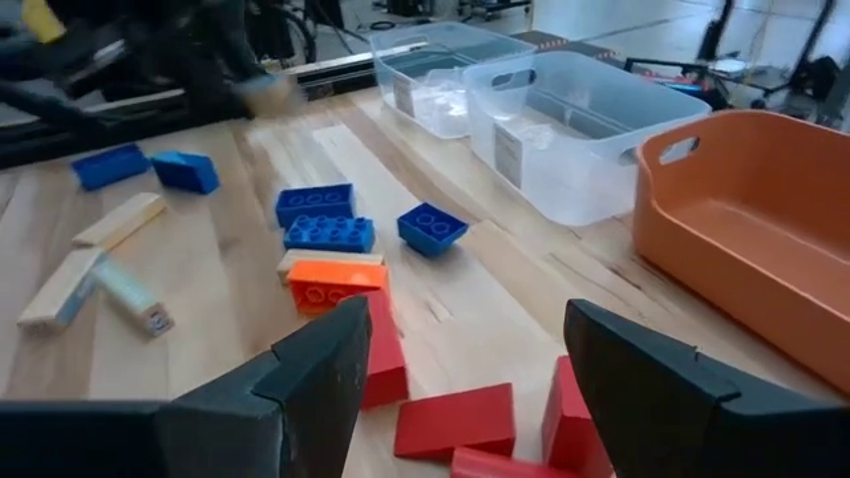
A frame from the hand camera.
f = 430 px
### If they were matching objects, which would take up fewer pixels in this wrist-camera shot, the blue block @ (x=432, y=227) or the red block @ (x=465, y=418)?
the blue block

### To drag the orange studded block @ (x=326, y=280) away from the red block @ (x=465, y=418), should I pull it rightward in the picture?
no

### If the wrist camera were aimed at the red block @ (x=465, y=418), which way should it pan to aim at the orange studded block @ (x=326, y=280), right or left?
left

